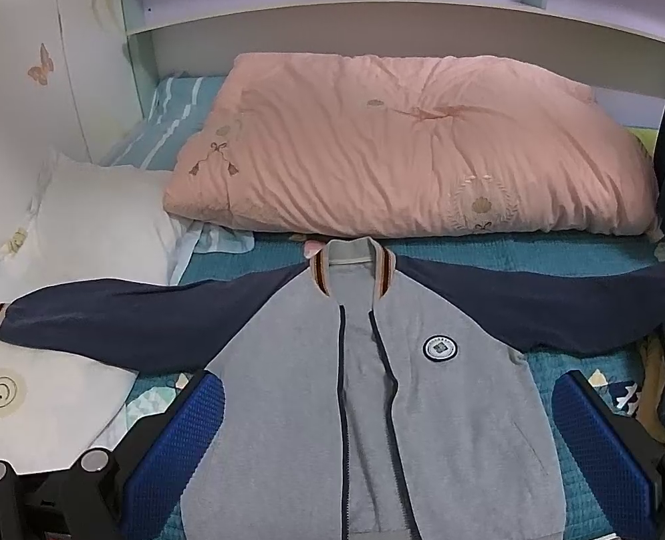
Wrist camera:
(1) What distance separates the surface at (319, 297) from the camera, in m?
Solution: Looks like 0.668 m.
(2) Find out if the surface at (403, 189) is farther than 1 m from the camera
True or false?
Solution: false
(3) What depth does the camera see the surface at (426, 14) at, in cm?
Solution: 93.3 cm, roughly.
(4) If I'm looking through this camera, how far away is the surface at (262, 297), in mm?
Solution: Depth: 674 mm.
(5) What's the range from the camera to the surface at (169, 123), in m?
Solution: I'd estimate 1.044 m.
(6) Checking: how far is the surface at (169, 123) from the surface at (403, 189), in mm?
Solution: I get 740 mm.
